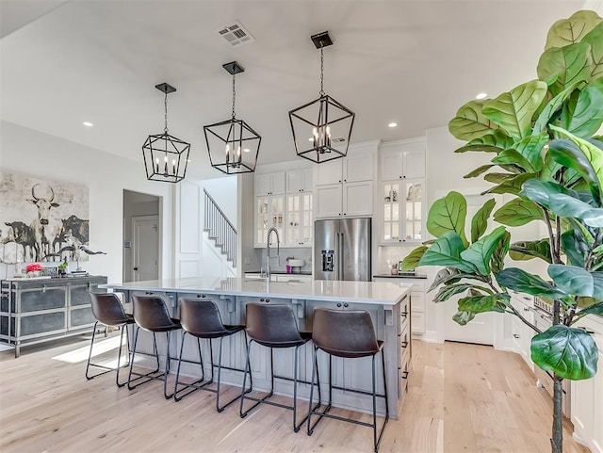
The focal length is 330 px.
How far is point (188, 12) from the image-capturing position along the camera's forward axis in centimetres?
234

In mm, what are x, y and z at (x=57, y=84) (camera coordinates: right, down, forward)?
(-2484, -1451, 3369)

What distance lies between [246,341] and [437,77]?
3.10 metres

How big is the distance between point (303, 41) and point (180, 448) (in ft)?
10.1

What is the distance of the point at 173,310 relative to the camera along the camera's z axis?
3367 mm

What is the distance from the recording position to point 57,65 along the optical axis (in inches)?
119

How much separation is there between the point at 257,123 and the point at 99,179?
305 centimetres

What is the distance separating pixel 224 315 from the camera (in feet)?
10.3

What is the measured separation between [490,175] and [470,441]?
1.92 meters

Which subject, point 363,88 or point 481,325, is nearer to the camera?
point 363,88

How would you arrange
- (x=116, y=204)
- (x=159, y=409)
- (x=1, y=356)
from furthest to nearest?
(x=116, y=204) → (x=1, y=356) → (x=159, y=409)

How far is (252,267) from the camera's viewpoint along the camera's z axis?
6.47 m

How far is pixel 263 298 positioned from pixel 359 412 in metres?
1.18

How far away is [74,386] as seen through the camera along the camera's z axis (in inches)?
123

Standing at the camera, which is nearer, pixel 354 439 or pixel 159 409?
pixel 354 439

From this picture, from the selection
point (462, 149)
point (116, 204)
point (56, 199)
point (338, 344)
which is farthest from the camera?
point (116, 204)

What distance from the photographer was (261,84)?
338 centimetres

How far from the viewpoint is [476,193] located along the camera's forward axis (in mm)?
4480

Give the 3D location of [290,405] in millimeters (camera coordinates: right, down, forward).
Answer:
(-89, 1474, 2721)

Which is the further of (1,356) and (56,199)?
(56,199)

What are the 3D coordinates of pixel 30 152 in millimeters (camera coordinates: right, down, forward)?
(-3779, -1038, 4609)

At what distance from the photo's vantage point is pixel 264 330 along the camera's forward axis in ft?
8.02

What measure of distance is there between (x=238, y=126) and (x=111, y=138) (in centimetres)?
205
